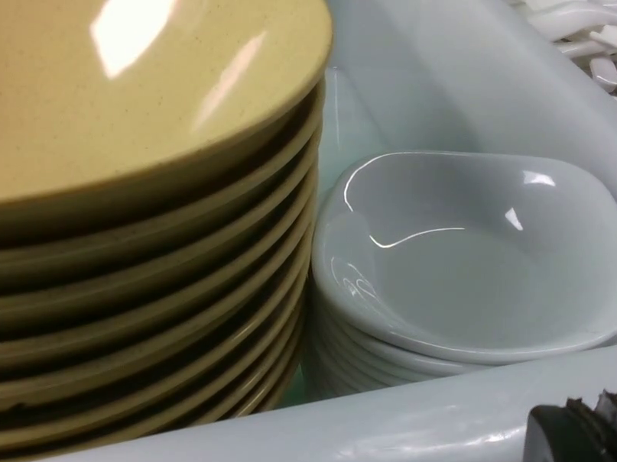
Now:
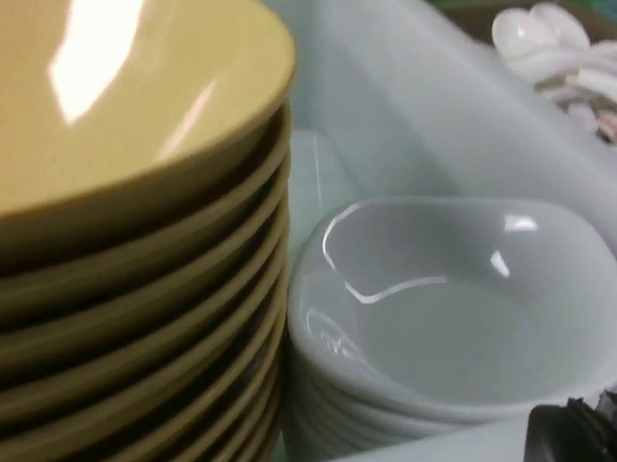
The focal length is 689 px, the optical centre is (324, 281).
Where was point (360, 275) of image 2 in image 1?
[380, 221]
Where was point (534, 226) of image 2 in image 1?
[551, 183]
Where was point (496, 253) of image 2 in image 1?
[511, 210]
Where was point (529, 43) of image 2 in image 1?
out of view
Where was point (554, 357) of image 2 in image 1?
[558, 309]
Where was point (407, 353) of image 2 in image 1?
[422, 300]
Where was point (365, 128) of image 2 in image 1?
[388, 72]
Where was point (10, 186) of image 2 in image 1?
[52, 127]
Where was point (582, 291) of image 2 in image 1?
[590, 248]
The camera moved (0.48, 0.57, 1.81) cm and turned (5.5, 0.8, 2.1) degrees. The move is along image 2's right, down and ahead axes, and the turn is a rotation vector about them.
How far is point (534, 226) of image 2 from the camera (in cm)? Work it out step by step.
Match in image 1: (551, 183)
Lens distortion: small
With the camera's turn undone = (551, 183) rotated by (-5.5, -0.8, -2.1) degrees = (536, 242)
Shift in y = 242 - 226 = 16 px
Pixels from centre = 242 - 281 = -39 px
Depth = (focal length * move down - pixels from centre * move ahead) / shift = (689 * 0.57 - (-39) * 1.81) / 16 = (392.73 - (-70.59)) / 16 = 463.32 / 16 = 29.0 cm
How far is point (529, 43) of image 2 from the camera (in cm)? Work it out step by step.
Match in image 1: out of view, so can't triangulate
Depth by eye ≈ 50.2 cm
